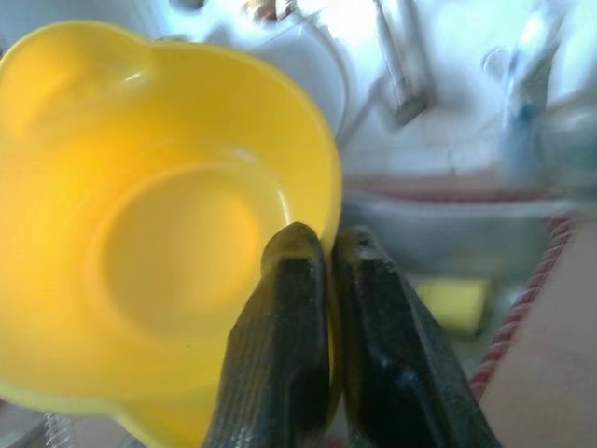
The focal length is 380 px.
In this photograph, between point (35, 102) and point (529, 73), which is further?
point (529, 73)

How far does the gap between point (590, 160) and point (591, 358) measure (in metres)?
0.169

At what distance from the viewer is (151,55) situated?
0.129 metres

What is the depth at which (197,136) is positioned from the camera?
0.150m

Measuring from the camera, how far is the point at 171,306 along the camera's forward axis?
0.135m

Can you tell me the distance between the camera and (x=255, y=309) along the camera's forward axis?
0.064 meters

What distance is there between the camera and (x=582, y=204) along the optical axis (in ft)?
1.094

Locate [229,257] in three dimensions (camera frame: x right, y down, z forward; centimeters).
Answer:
(-2.6, 1.5, 14.0)

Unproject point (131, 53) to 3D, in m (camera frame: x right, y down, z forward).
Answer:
(-0.057, -0.057, 0.129)

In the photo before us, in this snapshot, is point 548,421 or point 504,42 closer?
point 548,421

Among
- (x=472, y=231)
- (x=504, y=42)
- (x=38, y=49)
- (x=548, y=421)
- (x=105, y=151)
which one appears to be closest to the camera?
(x=38, y=49)

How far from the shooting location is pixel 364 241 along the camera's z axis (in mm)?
84

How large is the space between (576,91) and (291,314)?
0.456 m

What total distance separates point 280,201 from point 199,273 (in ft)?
0.132

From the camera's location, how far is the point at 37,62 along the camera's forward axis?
4.80 inches

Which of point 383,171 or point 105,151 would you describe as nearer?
point 105,151

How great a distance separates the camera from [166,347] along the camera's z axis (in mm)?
127

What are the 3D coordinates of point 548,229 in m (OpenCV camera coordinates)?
(0.251, 0.012, 0.371)

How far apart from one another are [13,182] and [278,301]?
0.404 ft

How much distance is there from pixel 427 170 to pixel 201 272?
0.501m

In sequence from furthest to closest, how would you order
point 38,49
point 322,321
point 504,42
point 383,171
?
point 383,171 > point 504,42 > point 38,49 > point 322,321

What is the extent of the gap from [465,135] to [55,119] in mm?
487

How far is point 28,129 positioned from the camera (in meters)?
0.132
